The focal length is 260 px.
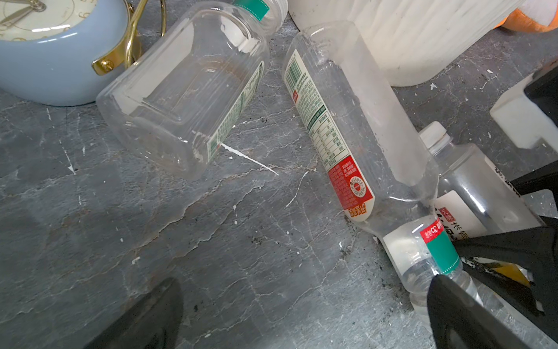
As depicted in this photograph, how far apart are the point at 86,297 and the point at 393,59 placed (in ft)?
0.88

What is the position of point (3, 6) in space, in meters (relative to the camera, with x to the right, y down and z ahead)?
(-0.155, -0.090, 0.157)

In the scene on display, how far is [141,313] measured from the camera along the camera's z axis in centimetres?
8.6

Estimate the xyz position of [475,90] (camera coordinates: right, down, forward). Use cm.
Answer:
(24.0, -9.6, 28.6)

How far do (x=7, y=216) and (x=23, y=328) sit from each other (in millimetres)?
57

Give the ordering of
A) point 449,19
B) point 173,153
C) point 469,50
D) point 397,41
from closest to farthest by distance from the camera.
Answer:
point 173,153 < point 449,19 < point 397,41 < point 469,50

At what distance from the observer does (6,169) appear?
0.17m

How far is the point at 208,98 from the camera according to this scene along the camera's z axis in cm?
15.4

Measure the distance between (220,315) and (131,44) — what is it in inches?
6.19

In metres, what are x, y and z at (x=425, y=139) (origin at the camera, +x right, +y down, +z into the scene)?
(0.113, -0.025, 0.187)

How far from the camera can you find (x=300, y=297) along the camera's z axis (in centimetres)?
18.1

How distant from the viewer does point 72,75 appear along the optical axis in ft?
0.53

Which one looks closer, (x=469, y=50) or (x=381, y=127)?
(x=381, y=127)

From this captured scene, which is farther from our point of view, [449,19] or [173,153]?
[449,19]

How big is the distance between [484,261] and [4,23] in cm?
33.0

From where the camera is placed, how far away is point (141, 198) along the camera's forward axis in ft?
0.60

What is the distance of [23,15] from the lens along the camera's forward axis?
0.515 feet

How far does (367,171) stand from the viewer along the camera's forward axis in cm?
15.6

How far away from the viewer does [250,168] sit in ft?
0.66

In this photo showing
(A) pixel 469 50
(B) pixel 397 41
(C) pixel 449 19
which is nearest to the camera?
(C) pixel 449 19

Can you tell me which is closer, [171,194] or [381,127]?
[381,127]

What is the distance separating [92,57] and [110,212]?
0.09m

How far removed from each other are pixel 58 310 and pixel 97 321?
2.0cm
